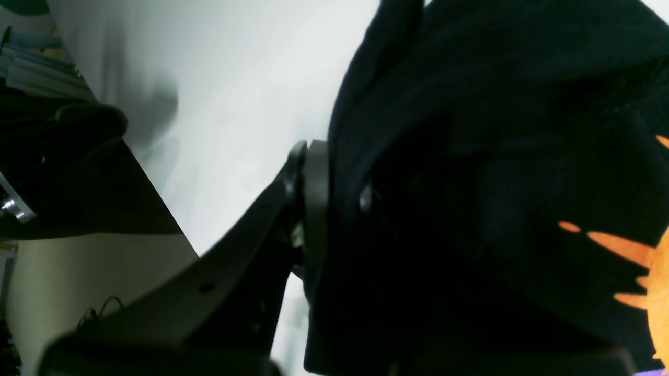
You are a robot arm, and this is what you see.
What's the camera depth reading for point (297,115), in centimeters? A rough figure will do.
24 centimeters
At what distance from the camera does point (209,177) appear, in centimeters? A rough figure will do.
29 centimeters
I want to know how far point (264,239) is from the camera. Give it in centimeters. A rough figure will do.
7 centimeters
Check whether the distance from the camera to point (248,128) exceeds 60 centimeters. (Y/N)
N
